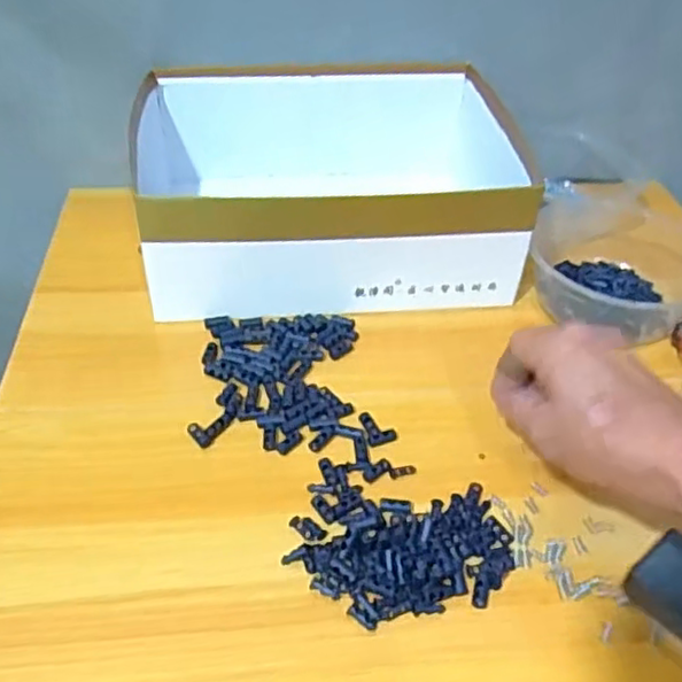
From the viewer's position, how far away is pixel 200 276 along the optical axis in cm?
53.8

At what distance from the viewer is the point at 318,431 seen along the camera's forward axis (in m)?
0.474

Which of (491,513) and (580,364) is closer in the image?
(580,364)

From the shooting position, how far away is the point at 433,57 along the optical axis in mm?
664

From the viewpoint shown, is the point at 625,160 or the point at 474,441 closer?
the point at 474,441

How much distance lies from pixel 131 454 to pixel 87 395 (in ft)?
0.209

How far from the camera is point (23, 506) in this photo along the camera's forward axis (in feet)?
1.391

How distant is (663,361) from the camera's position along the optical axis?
21.91 inches

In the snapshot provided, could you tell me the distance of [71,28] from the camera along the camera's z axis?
61.8 cm

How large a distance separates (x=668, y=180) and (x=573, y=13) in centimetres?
21.9

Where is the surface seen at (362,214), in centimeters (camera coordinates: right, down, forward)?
(1.6, -9.3, 53.4)

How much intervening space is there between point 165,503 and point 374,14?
458mm

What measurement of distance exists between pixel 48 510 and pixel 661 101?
65.7cm

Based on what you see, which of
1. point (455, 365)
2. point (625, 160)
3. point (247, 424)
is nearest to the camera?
point (247, 424)

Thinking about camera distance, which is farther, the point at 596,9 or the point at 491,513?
the point at 596,9

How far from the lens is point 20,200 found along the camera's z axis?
0.702 meters

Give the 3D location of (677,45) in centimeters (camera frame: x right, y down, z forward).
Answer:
(31.6, -27.7, 68.4)

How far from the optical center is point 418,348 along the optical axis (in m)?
0.550

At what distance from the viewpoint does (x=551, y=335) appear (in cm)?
39.7

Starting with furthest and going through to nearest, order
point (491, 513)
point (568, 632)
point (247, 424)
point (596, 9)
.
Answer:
point (596, 9) → point (247, 424) → point (491, 513) → point (568, 632)

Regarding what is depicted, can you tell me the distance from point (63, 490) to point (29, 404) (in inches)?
3.23

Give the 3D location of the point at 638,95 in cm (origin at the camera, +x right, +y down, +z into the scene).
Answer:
(28.9, -23.8, 70.8)
